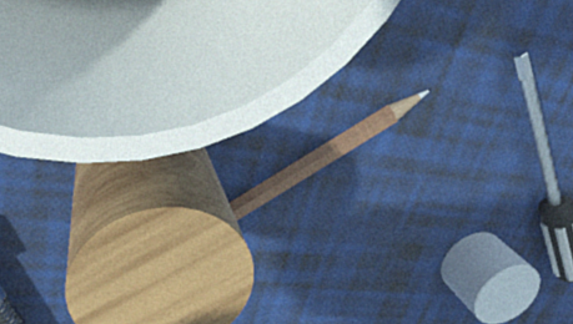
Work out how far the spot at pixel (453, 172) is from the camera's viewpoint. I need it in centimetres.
about 21.6 cm

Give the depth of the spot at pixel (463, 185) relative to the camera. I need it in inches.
about 8.7 in

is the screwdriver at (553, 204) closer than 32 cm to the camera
yes

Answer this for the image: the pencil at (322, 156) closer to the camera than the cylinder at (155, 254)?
no

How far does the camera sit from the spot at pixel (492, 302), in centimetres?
about 21.9 cm

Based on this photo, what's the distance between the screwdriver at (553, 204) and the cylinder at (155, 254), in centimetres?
about 18.5 cm

